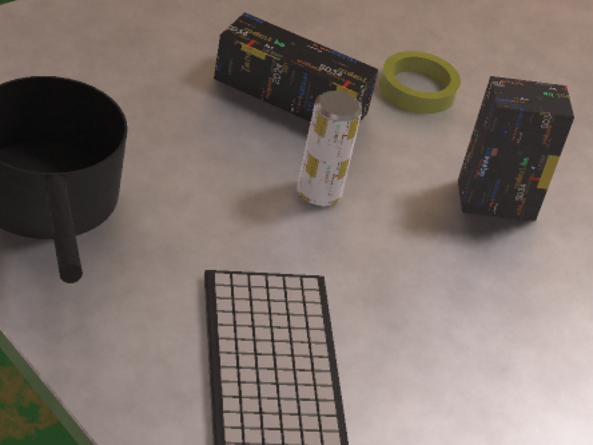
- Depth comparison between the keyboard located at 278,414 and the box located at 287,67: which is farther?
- Of the keyboard located at 278,414 and the box located at 287,67, the one sitting further away is the box.
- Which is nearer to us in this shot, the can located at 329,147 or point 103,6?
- Of the two, the can located at 329,147 and point 103,6, the one nearest the camera is the can located at 329,147.
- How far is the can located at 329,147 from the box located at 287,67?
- Straight-line distance, the can located at 329,147 to the box located at 287,67: 0.19 m.
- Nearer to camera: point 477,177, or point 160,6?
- Point 477,177 and point 160,6 differ in depth, and the closer of them is point 477,177.
